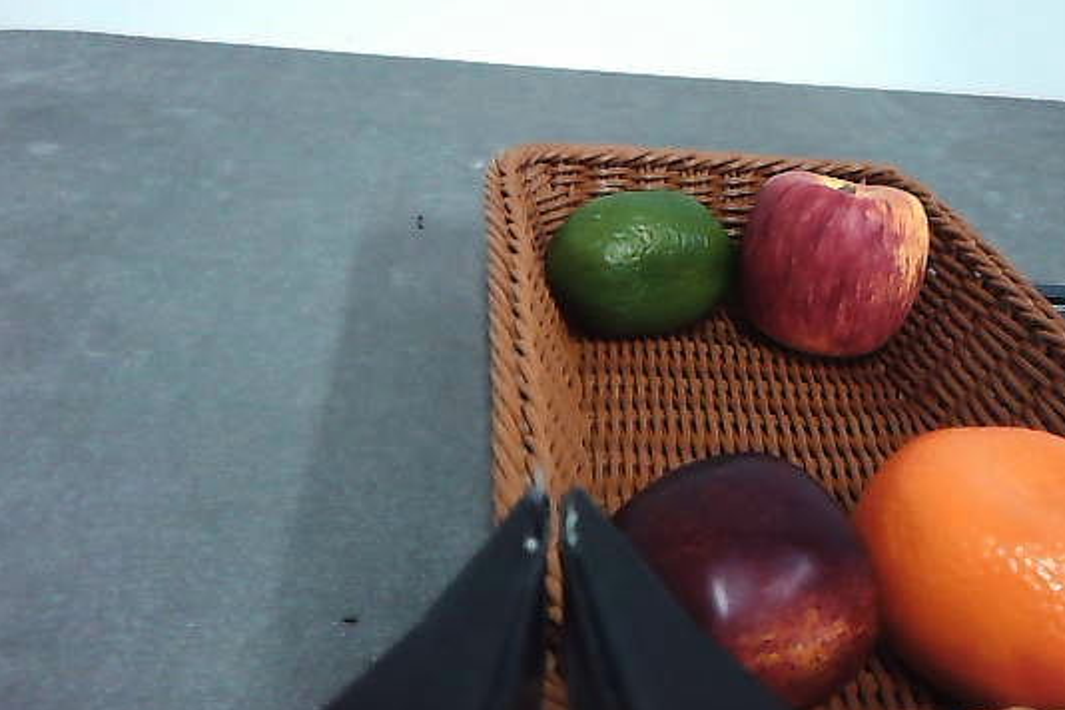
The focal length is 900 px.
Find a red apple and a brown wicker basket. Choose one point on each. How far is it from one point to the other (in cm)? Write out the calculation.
Red apple: at (830, 248), depth ≈ 33.4 cm
Brown wicker basket: at (597, 413), depth ≈ 32.7 cm
Gap in the image plane ≈ 10.5 cm
Depth gap = 33.4 - 32.7 = 0.7 cm
Distance = √(gap in the image plane² + depth gap²) = √(10.5² + 0.7²) = 10.5 cm
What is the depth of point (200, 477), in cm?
29.8
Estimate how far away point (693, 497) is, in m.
0.209
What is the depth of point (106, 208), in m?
0.452
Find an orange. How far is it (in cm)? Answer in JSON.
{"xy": [1022, 557], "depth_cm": 20.8}
